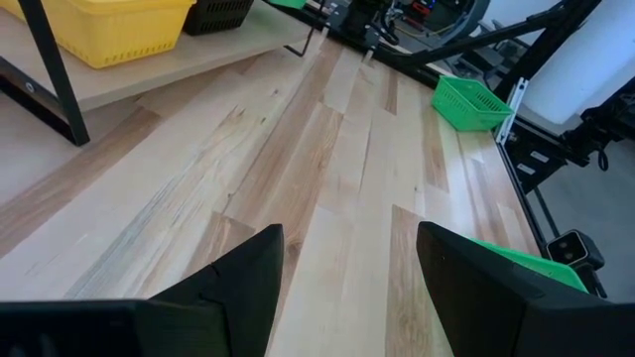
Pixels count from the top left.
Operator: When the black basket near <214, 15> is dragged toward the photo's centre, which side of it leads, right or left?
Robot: right
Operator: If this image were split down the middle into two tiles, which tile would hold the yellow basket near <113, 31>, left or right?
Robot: left
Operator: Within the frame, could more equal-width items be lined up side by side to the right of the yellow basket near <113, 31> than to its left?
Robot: yes
